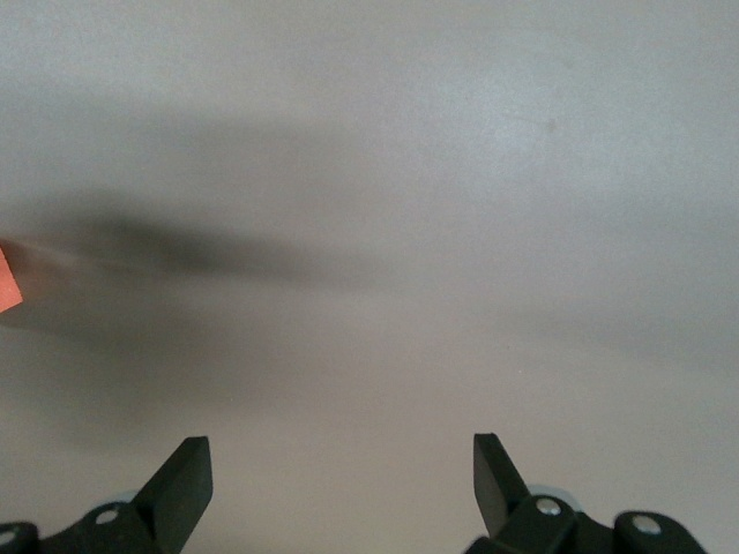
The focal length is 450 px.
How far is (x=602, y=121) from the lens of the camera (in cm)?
34.9

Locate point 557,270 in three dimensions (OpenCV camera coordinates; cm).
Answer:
(16.2, -0.7, 39.0)

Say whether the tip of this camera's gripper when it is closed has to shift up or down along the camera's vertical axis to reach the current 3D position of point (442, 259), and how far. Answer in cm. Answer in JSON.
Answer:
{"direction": "up", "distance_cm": 7.7}

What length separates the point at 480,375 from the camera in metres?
0.424

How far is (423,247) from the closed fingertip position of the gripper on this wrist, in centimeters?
24.1

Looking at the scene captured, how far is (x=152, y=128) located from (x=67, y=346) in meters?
0.219

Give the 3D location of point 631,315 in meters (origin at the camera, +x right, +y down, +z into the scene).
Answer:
(0.236, 0.034, 0.405)

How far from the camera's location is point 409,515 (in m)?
0.480

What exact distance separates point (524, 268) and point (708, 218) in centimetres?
15.8

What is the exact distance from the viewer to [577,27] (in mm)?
327

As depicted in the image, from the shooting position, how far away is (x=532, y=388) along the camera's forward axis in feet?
1.410

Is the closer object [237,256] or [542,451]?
[237,256]

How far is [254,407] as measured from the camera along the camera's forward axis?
1.424ft

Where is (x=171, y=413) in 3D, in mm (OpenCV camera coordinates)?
(-197, 132, 435)

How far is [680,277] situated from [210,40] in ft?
1.429

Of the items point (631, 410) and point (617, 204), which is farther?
point (631, 410)

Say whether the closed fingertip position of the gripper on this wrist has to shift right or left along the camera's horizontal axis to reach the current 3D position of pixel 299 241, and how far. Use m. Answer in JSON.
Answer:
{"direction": "left", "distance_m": 0.051}

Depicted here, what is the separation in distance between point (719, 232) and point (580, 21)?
8.49 inches

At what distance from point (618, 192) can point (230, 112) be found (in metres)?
0.320

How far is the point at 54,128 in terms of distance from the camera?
347mm

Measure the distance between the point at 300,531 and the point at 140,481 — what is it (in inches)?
6.95

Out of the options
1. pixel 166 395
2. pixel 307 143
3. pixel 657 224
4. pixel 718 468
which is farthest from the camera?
pixel 718 468

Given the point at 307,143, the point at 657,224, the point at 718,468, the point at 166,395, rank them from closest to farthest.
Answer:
the point at 307,143 < the point at 657,224 < the point at 166,395 < the point at 718,468

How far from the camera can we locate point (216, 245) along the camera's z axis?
38.0 cm

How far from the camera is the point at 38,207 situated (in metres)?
0.366

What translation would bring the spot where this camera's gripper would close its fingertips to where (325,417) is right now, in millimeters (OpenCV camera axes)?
(-36, 76, 275)
